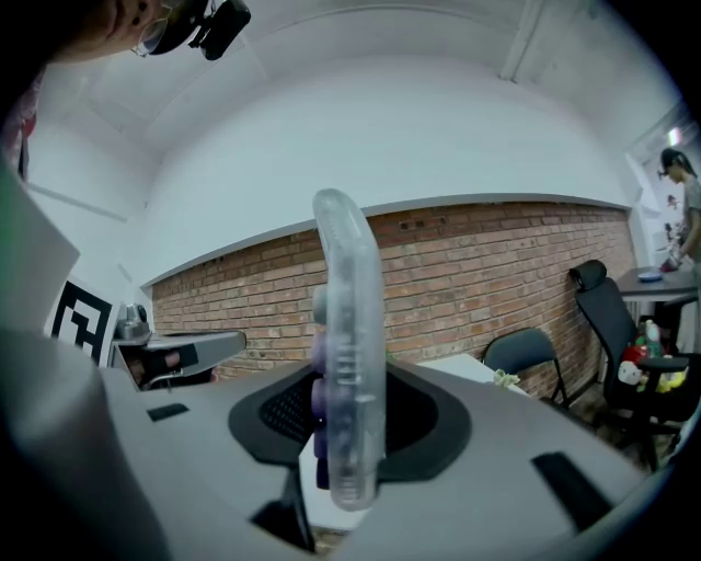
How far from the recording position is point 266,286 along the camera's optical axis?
2.605 ft

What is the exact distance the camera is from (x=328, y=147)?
0.650m

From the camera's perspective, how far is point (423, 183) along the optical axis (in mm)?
575

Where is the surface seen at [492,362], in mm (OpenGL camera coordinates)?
(602, -357, -528)

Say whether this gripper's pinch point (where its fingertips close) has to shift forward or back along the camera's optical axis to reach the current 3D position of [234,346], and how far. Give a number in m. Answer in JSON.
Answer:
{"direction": "forward", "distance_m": 0.035}

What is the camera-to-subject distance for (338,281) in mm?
82

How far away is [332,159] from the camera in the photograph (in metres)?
0.640

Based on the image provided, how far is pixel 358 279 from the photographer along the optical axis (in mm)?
81

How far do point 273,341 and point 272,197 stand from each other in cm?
69.1

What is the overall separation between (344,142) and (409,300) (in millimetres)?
774

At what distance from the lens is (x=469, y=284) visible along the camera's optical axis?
63.9cm

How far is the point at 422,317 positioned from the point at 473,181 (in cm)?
62.5

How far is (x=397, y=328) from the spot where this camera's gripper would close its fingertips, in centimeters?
62.4

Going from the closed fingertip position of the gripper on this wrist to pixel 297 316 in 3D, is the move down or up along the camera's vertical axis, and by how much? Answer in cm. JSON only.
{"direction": "down", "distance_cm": 12.7}

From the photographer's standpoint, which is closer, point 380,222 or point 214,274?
point 380,222

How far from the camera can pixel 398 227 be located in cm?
71.3

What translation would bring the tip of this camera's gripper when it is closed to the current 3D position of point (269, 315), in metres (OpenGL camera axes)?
(-0.398, -0.133, -0.669)

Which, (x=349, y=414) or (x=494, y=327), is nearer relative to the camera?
(x=349, y=414)

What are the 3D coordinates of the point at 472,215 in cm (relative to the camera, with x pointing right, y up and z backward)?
(58.7, 30.1, -66.0)

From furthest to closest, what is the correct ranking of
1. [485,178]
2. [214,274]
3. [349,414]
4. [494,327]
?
[214,274] > [494,327] > [485,178] > [349,414]

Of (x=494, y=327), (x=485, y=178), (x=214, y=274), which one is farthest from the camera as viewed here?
(x=214, y=274)

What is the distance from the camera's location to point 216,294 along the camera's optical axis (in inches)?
33.59

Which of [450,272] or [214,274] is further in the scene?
[214,274]

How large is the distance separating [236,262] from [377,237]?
0.796 meters

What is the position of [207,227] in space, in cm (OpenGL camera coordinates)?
(-79.0, 28.1, -72.6)

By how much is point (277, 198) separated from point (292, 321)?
0.571 meters

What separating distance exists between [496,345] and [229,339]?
895mm
